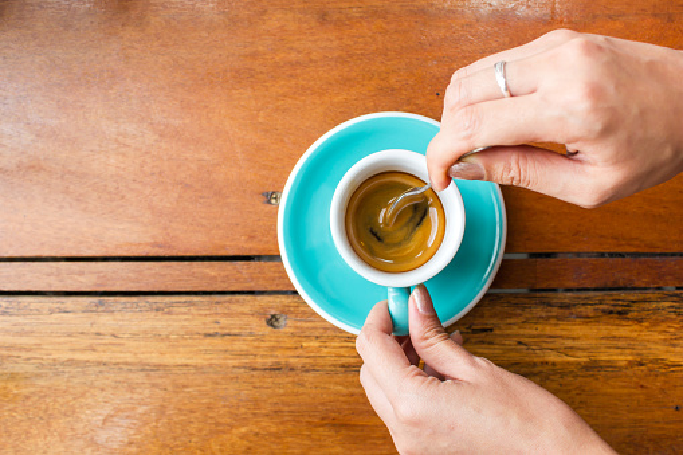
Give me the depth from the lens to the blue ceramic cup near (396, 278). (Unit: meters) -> Approximately 0.308 metres
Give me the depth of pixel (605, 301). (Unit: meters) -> Approximately 0.362 metres
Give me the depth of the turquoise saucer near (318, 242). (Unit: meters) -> Approximately 0.346 metres
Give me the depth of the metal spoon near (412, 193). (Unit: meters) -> Approximately 0.339 metres
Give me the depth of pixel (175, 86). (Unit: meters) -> Approximately 0.367 metres
